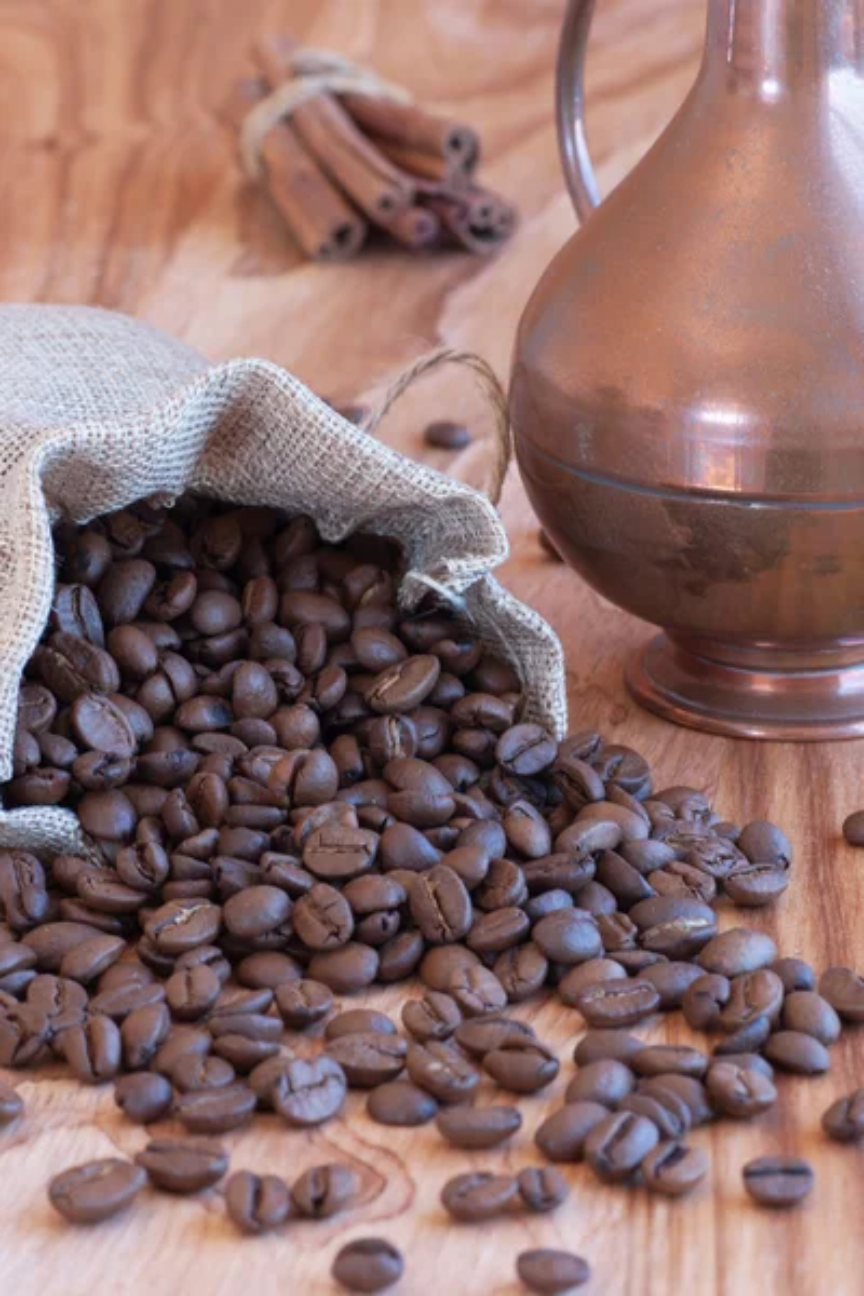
| real length of the bundle of cinnamon sticks (millimeters) | 75 |
| estimated width of the cinnamon stick at (340, 143) (millimeters) | 13 |
